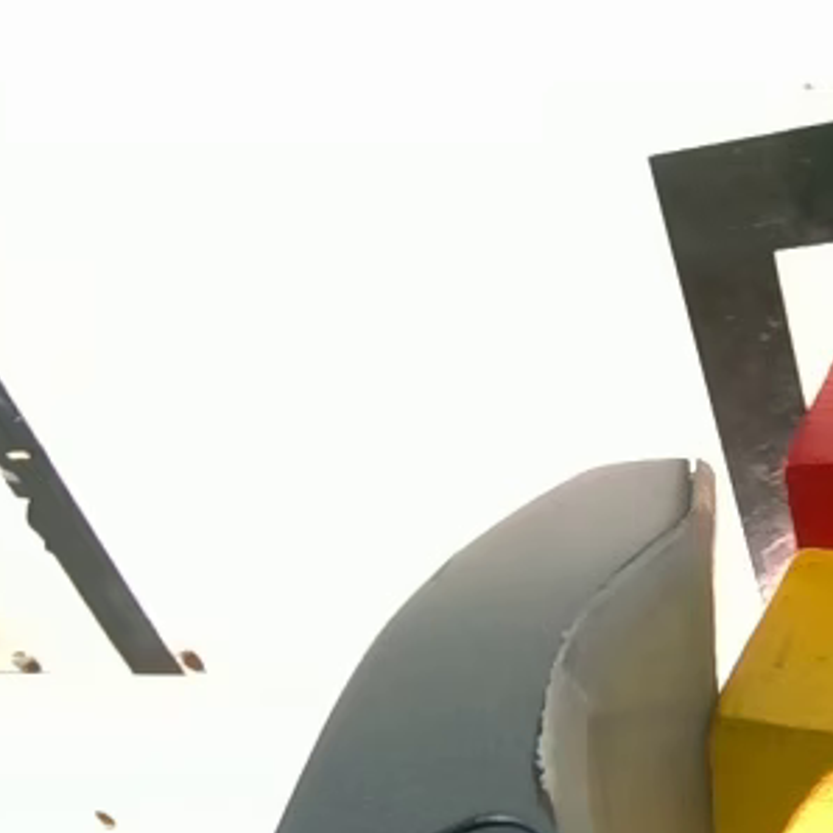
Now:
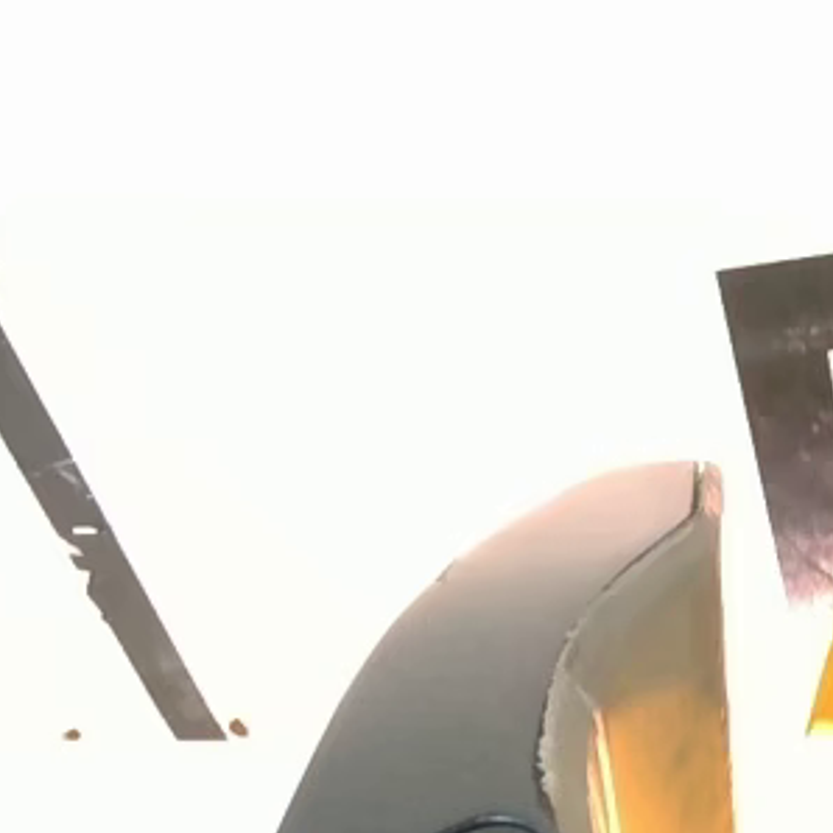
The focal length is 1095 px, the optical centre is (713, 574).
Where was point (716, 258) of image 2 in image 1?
[648, 143]
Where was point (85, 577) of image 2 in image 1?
[24, 504]
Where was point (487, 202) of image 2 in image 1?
[396, 84]
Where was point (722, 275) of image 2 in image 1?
[656, 160]
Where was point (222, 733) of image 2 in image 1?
[177, 667]
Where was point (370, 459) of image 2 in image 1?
[297, 376]
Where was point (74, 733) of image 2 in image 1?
[32, 665]
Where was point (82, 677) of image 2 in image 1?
[34, 608]
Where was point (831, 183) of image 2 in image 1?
[771, 50]
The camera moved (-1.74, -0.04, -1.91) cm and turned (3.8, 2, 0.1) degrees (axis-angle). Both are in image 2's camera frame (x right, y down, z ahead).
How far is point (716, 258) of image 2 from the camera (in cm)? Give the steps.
Same point in image 1: (648, 143)
Lens distortion: small
With the camera's turn undone = (648, 143) rotated by (-3.8, -2, -0.1) degrees = (611, 224)
Disparity in x = 611 − 716 = -105 px
Pixels from centre = 611 − 713 = -102 px
Depth = (focal length × move right − pixels from centre × move ahead) / disparity = (1095 × (-1.74) − (-102) × (-1.91)) / (-105) = (-1905.3 − 194.82) / (-105) = -2100.12 / (-105) = 20.0 cm
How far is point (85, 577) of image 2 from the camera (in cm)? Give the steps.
Same point in image 1: (24, 504)
Lens distortion: small
With the camera's turn undone = (24, 504) rotated by (-3.8, -2, -0.1) degrees = (-29, 577)
Disparity in x = -29 − 85 = -114 px
Pixels from centre = -29 − 713 = -742 px
Depth = (focal length × move right − pixels from centre × move ahead) / disparity = (1095 × (-1.74) − (-742) × (-1.91)) / (-114) = (-1905.3 − 1417.22) / (-114) = -3322.52 / (-114) = 29.1 cm
